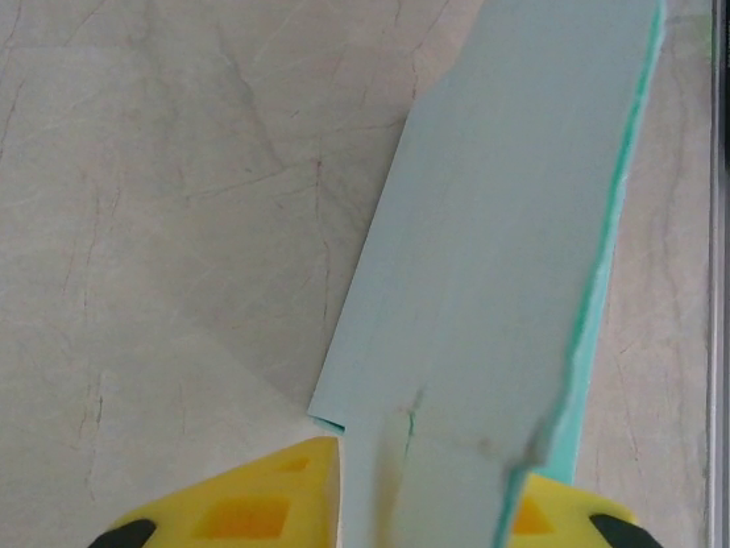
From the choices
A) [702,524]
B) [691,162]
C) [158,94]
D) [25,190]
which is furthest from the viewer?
[691,162]

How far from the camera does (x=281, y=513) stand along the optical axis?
70mm

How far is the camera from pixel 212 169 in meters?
0.201

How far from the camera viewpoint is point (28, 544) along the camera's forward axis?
0.516 feet

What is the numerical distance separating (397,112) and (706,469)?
0.281 m

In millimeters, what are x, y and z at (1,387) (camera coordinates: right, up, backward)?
(-113, -35, -160)

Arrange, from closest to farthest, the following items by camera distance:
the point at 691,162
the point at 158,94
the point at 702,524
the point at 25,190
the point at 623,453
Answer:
the point at 25,190, the point at 158,94, the point at 623,453, the point at 702,524, the point at 691,162

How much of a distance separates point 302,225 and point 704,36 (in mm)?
374

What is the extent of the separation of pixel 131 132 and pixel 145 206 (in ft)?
0.092

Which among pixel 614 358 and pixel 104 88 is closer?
pixel 104 88

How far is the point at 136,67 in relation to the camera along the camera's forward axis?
194 millimetres

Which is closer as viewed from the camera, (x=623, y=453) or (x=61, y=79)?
(x=61, y=79)

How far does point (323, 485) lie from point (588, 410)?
23.9cm

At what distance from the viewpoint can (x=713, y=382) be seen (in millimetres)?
325

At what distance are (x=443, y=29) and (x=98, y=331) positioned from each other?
218mm

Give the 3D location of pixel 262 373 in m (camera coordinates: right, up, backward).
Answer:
(-0.039, -0.038, -0.198)

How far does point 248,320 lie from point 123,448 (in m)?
0.060

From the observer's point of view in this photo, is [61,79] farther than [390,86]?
No

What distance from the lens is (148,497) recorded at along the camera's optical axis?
0.570 feet

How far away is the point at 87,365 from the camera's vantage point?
0.172 meters

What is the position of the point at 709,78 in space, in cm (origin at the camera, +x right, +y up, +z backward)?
(26.0, 14.8, -38.4)

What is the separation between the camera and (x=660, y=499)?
0.947ft

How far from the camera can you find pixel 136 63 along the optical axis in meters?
0.194
